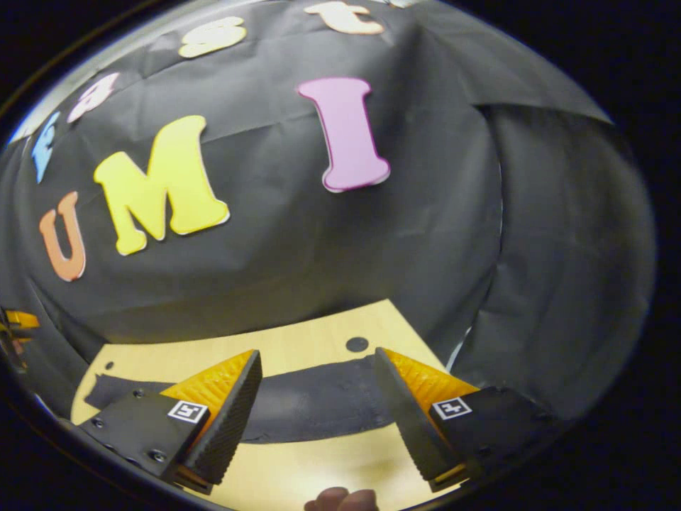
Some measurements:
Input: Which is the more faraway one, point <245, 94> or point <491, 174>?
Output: point <491, 174>
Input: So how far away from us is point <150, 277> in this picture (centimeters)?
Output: 41
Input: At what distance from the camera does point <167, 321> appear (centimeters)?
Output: 46
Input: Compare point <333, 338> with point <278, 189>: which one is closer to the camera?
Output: point <278, 189>
